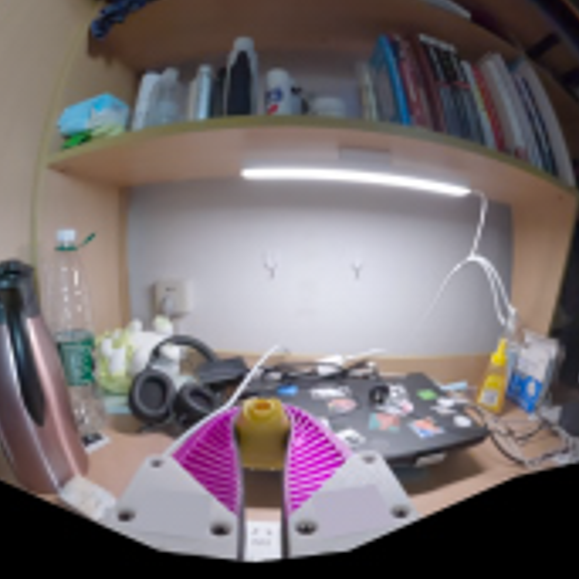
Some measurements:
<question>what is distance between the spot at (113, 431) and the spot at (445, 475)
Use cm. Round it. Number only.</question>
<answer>52</answer>
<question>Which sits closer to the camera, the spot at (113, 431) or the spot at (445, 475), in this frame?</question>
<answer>spot at (445, 475)</answer>
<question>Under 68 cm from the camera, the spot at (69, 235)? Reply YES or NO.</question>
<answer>YES.</answer>
